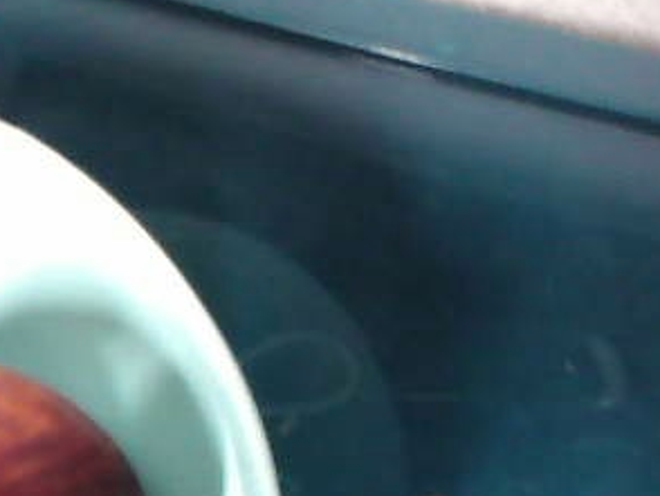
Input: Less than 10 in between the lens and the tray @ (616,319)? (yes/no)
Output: Yes
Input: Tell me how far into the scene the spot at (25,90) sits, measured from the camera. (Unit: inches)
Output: About 6.8 in
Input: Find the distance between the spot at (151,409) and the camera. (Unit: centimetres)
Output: About 13.9 cm
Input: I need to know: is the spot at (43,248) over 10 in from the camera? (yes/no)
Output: No
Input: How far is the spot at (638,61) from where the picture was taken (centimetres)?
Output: About 15.4 cm
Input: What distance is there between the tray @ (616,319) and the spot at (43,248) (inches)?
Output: About 3.3 in
